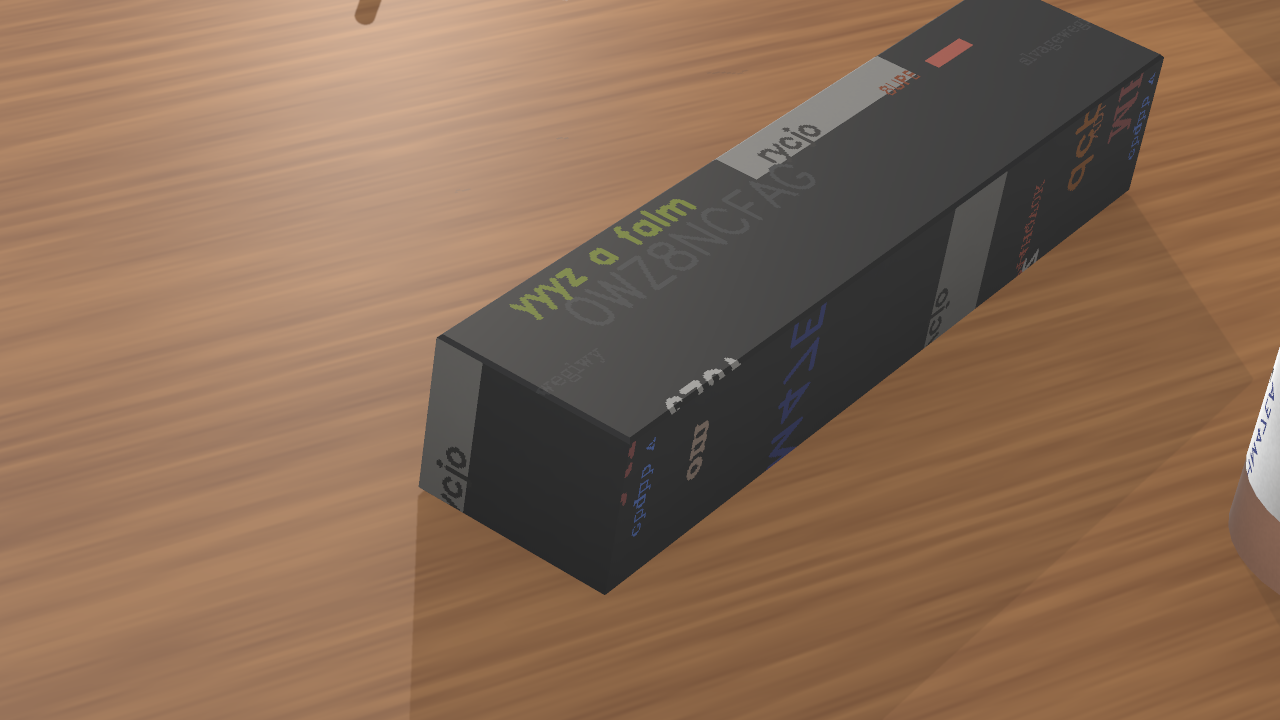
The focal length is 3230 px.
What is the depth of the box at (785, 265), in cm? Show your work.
Physical size ≈ 5.7 cm
Edges: (707, 164), (877, 383)
Apparent size = √((877 - 707)² + (383 - 164)²) = 277 px
Distance = focal length · physical size / apparent size = 3230 · 5.7 / 277 = 66.5 cm
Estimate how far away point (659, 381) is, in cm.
60.1
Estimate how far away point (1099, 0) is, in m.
0.825
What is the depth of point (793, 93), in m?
0.766
